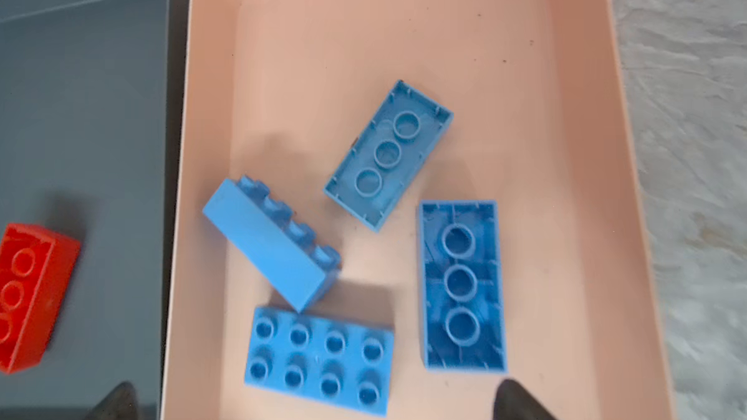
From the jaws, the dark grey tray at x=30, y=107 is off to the left as seen in the photo.
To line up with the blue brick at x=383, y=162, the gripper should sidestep right.
